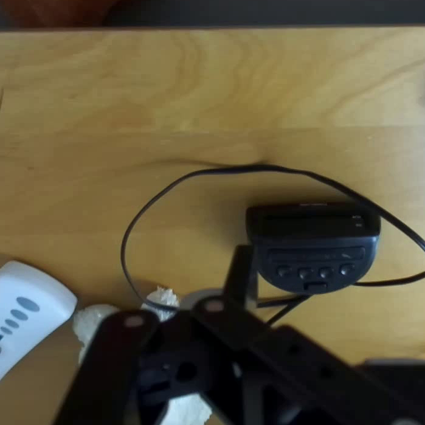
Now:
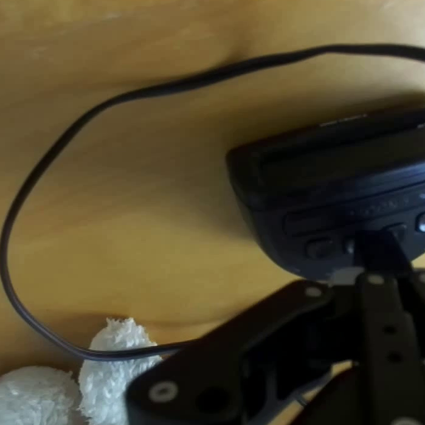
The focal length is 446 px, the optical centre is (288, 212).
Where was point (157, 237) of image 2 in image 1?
[198, 245]
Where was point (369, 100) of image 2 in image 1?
[332, 195]
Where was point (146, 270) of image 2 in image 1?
[187, 263]
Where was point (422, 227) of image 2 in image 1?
[342, 272]
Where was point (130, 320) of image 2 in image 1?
[170, 290]
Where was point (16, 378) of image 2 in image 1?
[100, 308]
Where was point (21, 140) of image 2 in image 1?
[143, 181]
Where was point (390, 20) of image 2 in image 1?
[348, 158]
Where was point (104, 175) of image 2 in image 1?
[179, 206]
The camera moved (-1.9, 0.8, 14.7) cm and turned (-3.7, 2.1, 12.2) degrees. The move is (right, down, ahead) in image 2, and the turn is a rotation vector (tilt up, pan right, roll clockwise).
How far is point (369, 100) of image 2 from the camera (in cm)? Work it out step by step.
Match in image 1: (332, 195)
Lens distortion: small
With the camera's turn undone = (332, 195) rotated by (3.7, -2.1, -12.2) degrees = (308, 159)
Shift in x = 308 - 369 = -61 px
Pixels from centre = 308 - 288 = 20 px
Depth = (focal length × move right - pixels from centre × move ahead) / shift = (446 × (-1.9) - 20 × 14.7) / (-61) = (-847.4 - 294) / (-61) = -1141.4 / (-61) = 18.7 cm
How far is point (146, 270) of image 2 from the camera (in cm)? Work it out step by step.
Match in image 1: (187, 263)
Lens distortion: small
With the camera's turn undone = (187, 263) rotated by (3.7, -2.1, -12.2) degrees = (181, 256)
Shift in x = 181 - 146 = 35 px
Pixels from centre = 181 - 288 = -107 px
Depth = (focal length × move right - pixels from centre × move ahead) / shift = (446 × (-1.9) - (-107) × 14.7) / 35 = (-847.4 - (-1572.9)) / 35 = 725.5 / 35 = 20.7 cm
